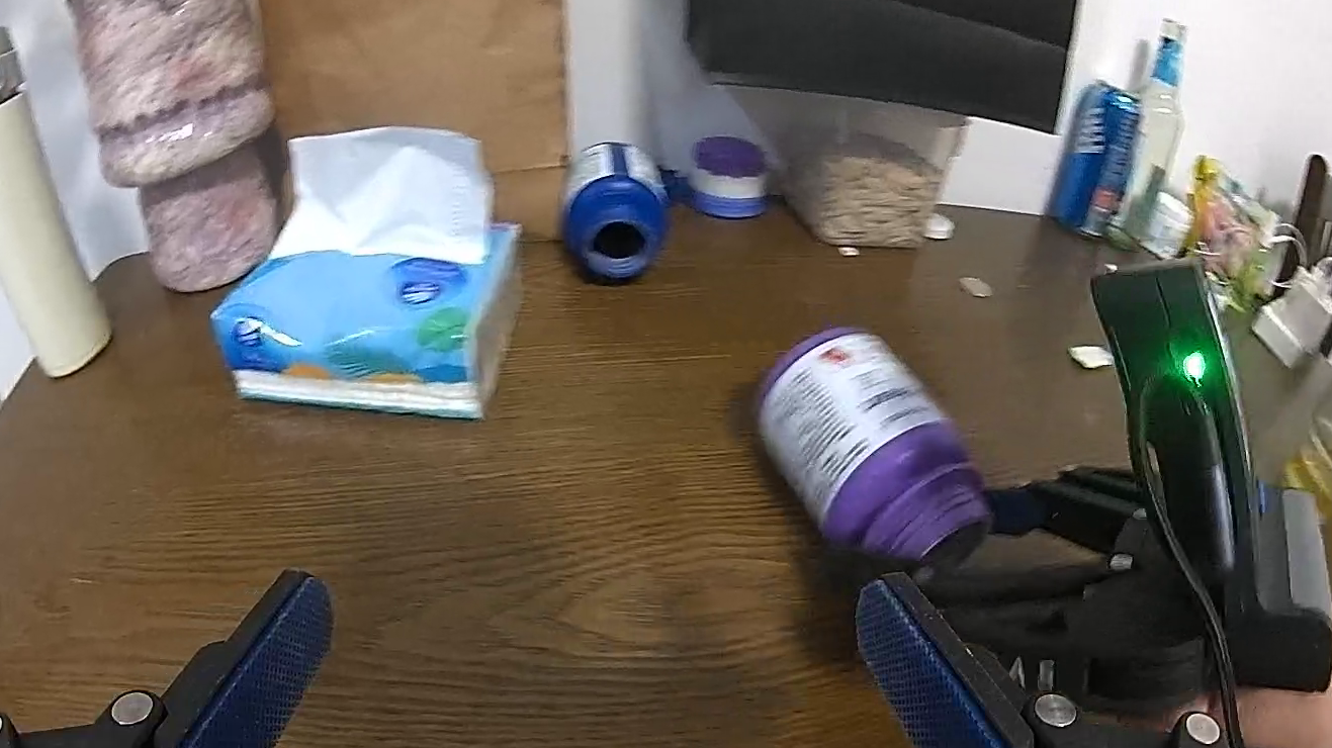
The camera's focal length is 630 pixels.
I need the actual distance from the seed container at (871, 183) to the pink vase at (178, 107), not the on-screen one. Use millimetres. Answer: roughly 454 mm
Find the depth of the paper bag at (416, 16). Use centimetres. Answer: roughly 31.9 cm
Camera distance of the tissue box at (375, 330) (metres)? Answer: roughly 0.253 m
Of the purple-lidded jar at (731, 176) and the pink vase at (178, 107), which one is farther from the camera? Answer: the purple-lidded jar
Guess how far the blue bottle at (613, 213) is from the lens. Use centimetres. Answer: roughly 33.6 cm
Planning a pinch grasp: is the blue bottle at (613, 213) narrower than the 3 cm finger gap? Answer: no
